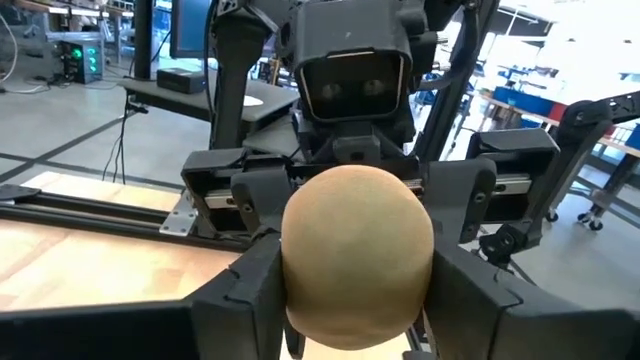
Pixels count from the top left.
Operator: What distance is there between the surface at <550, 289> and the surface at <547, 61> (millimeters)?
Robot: Just about 3511 mm.
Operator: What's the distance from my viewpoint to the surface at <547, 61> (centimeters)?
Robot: Approximately 441.8 cm.
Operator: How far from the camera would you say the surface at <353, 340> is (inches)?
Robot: Roughly 3.4 in from the viewpoint.
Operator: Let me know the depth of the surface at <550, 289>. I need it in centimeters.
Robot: 235.9 cm.
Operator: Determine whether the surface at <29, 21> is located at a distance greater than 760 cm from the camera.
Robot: no
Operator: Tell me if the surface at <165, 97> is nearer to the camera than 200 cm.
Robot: yes
